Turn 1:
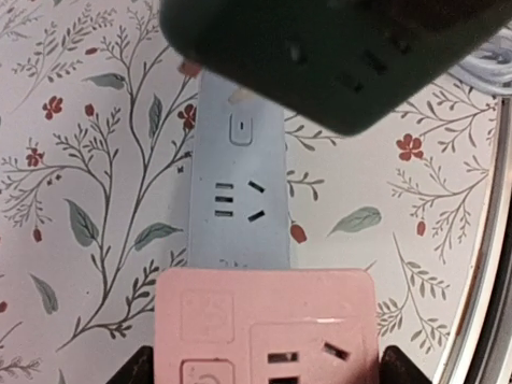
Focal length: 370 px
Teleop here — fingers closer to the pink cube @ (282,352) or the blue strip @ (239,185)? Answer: pink cube
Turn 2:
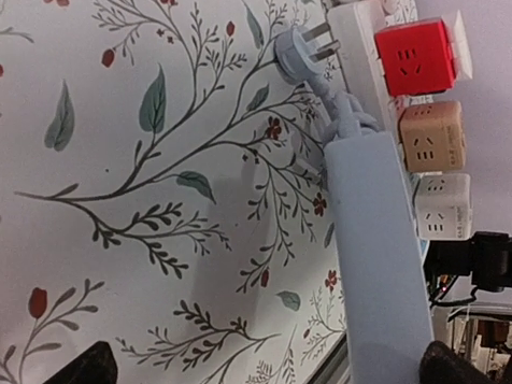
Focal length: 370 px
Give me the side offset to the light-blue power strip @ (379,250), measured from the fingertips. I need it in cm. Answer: 3.6 to the right
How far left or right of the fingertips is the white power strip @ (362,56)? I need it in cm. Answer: 7.8 to the right
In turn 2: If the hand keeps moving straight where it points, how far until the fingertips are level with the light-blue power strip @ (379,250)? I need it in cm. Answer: 3.3
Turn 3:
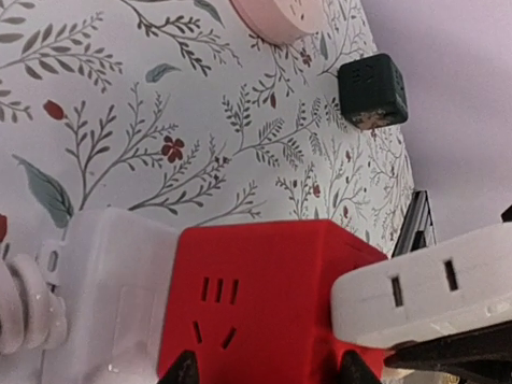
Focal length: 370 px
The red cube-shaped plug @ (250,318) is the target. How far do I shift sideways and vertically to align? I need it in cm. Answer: 0.5 to the left, 1.1 up
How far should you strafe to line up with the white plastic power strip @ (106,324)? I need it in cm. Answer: 5.0 to the left
